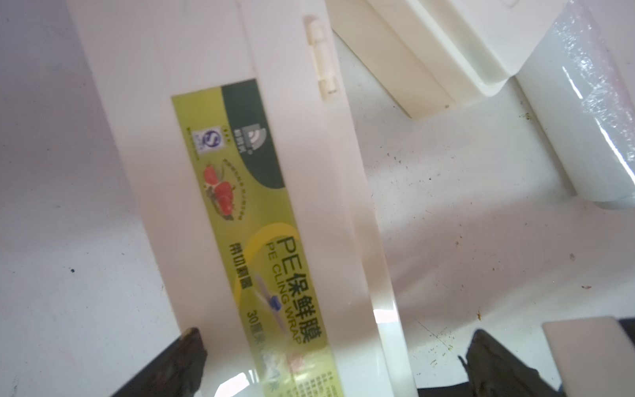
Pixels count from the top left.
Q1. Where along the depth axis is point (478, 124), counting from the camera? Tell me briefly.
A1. Point (478, 124) appears at a camera distance of 215 mm.

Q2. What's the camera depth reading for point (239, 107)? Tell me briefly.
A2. The scene depth at point (239, 107) is 92 mm.

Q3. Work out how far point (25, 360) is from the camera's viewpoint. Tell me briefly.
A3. Looking through the camera, point (25, 360) is about 171 mm away.

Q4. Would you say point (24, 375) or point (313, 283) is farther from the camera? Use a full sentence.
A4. Seen from the camera, of point (24, 375) and point (313, 283) the further one is point (24, 375).

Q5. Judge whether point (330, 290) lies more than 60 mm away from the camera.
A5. yes

